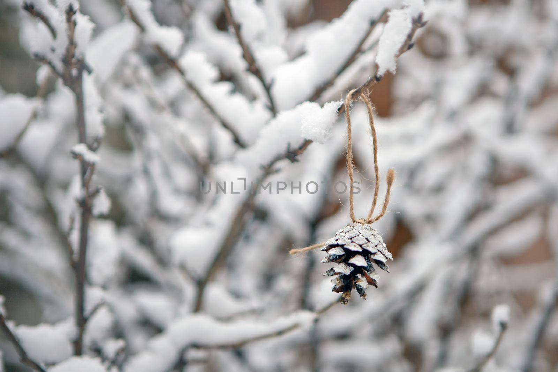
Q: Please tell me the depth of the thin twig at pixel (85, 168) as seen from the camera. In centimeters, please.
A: Seen from the camera, the thin twig at pixel (85, 168) lies at a depth of 24.5 centimeters.
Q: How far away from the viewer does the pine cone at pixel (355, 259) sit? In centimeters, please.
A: From where the picture was taken, the pine cone at pixel (355, 259) is about 20.3 centimeters away.
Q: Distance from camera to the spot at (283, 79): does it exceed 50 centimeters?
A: nope
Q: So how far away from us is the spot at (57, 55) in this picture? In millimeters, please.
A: From where the picture was taken, the spot at (57, 55) is about 232 millimeters away.
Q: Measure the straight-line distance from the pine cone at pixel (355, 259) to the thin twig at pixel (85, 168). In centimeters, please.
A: distance from the pine cone at pixel (355, 259) to the thin twig at pixel (85, 168) is roughly 16.5 centimeters
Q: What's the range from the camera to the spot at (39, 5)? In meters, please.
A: The range from the camera to the spot at (39, 5) is 0.222 meters.
